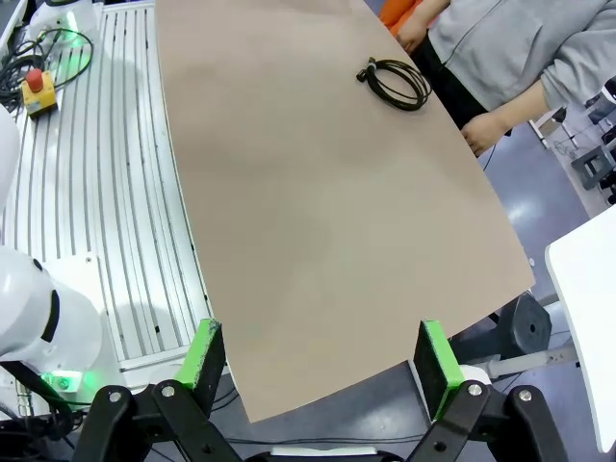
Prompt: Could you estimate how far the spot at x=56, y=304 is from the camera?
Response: 30.5 centimeters or so.

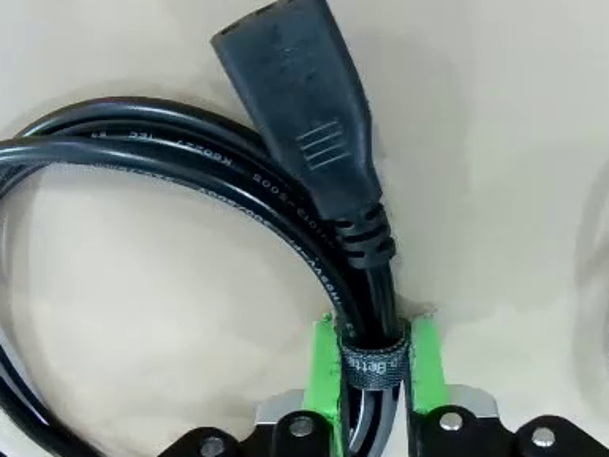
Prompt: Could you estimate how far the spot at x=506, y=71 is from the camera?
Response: 12.1 centimeters or so.

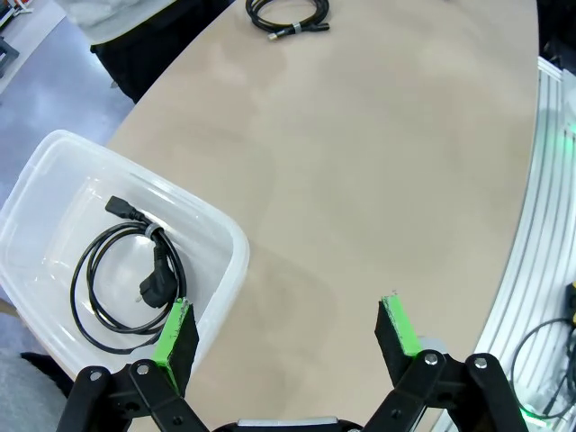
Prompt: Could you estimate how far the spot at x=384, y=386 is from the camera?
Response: 32.5 centimeters or so.

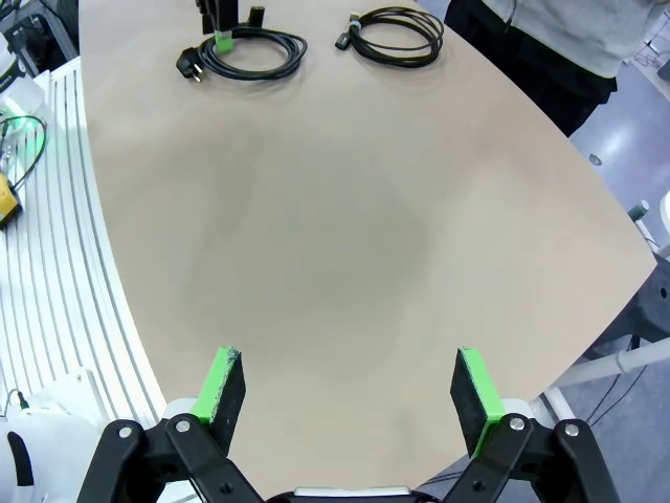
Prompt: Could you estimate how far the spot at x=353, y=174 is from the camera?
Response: 41.6 centimeters or so.

